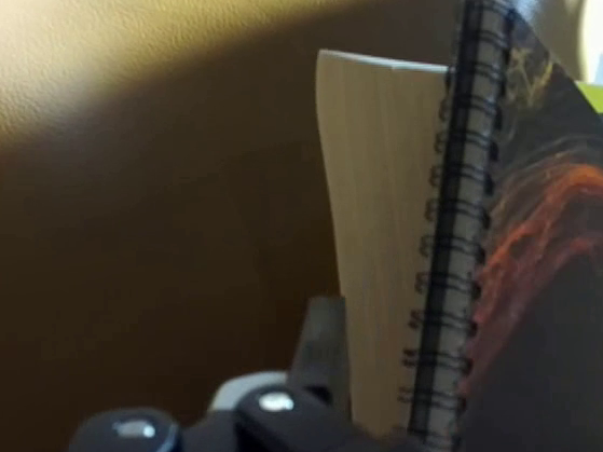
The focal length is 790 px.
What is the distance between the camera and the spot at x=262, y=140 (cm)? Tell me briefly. Relative to the camera, the spot at x=262, y=140 sits at a depth of 28.0 cm.
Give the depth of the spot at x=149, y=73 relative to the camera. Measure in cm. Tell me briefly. The spot at x=149, y=73 sits 27.3 cm from the camera.
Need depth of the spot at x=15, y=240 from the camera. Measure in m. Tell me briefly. In this image, the depth of the spot at x=15, y=240 is roughly 0.255 m.
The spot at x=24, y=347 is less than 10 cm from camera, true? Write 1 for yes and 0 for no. 0
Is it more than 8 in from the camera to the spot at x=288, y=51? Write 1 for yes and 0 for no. 1
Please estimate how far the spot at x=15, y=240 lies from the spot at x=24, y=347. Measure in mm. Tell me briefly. The estimated distance from the spot at x=24, y=347 to the spot at x=15, y=240 is 33 mm.
